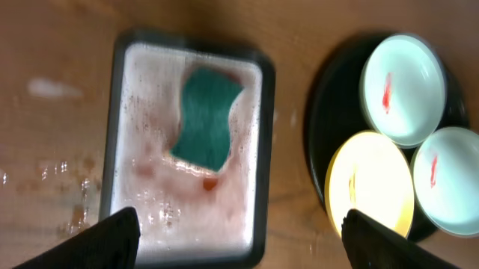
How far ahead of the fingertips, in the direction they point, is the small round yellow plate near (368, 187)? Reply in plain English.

24.8 centimeters along the approach axis.

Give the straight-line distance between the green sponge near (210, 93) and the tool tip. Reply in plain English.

About 21.6 centimeters straight-line.

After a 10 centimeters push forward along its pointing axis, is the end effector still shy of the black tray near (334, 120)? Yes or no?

Yes.

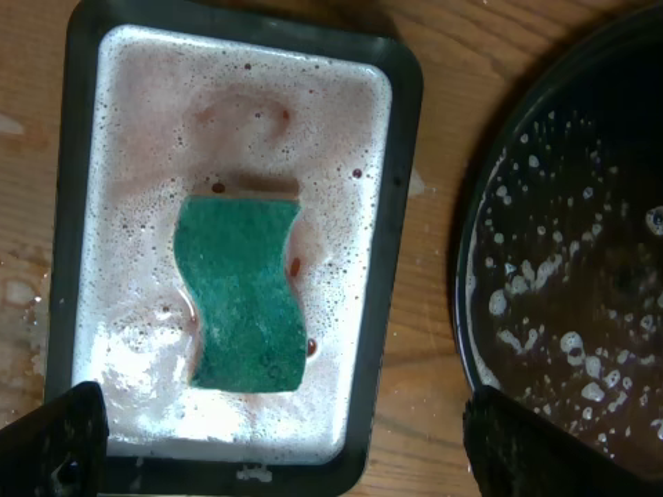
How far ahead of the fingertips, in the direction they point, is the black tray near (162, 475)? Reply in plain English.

11.2 centimeters along the approach axis.

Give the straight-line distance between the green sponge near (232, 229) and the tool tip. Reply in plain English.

About 16.6 centimeters straight-line.

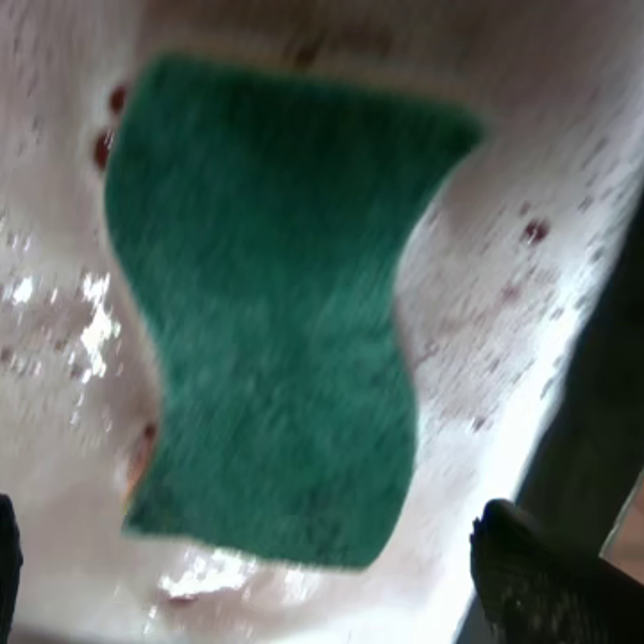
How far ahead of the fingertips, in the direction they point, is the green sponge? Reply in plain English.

5.0 centimeters along the approach axis.

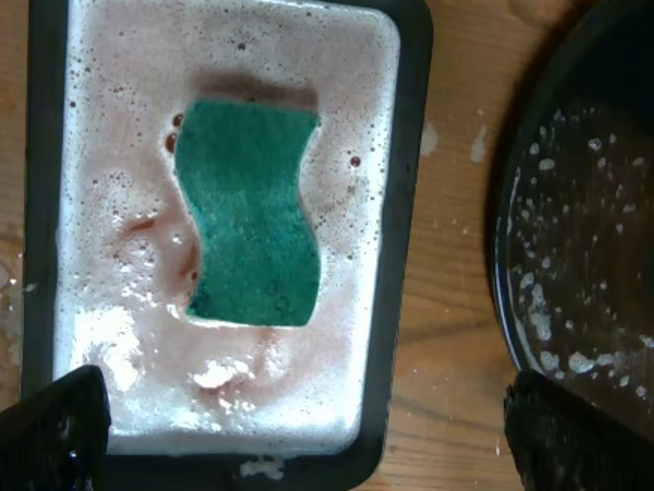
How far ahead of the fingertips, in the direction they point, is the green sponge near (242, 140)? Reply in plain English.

16.9 centimeters along the approach axis.

